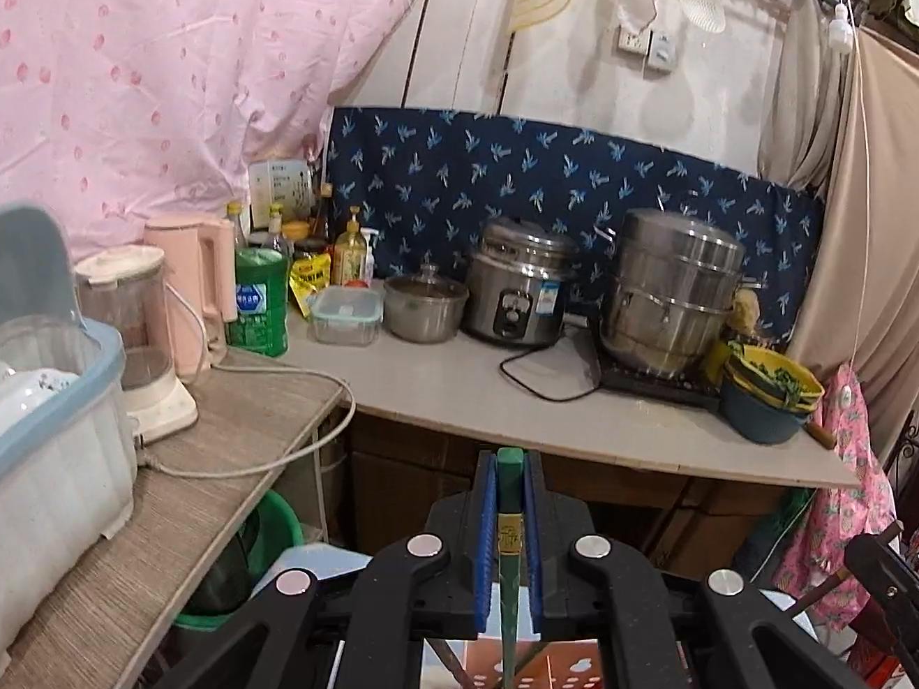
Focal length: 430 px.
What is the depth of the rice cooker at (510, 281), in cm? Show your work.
True size ≈ 22.0 cm
Edges: (469, 273), (567, 294)
Size in pixels = √((567 − 469)² + (294 − 273)²) = 100 px
Depth = focal length × true size / size in pixels = 430 × 22.0 / 100 = 94.6 cm
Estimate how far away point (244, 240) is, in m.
0.827
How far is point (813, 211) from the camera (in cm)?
97.5
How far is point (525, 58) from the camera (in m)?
1.021
